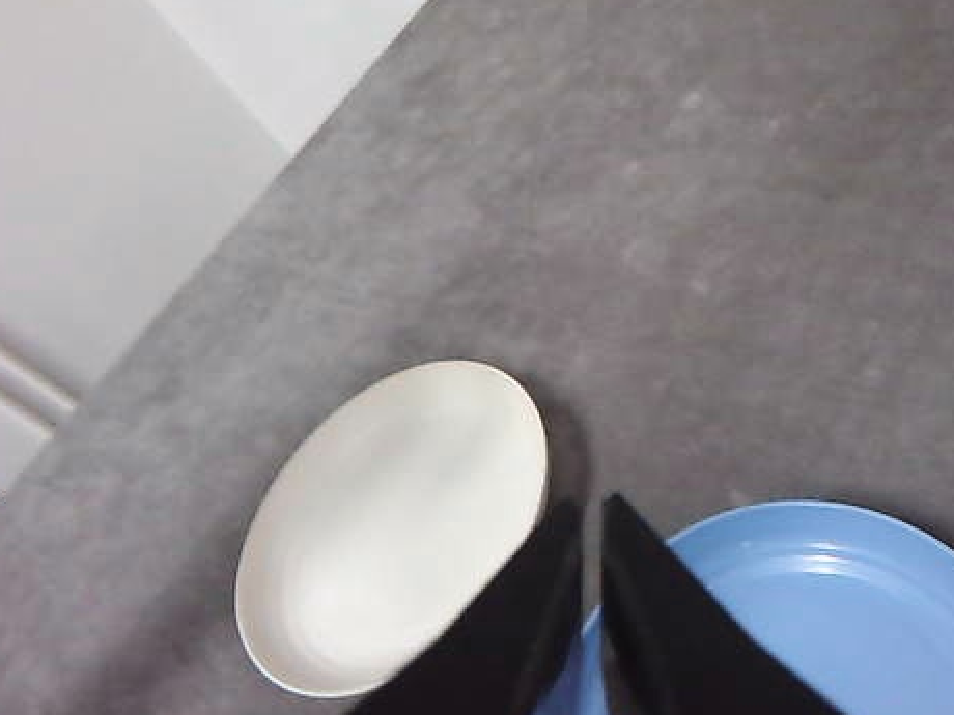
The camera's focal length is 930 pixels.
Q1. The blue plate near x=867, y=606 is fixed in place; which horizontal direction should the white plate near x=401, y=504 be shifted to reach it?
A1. right

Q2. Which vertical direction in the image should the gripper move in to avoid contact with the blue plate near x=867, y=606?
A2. up

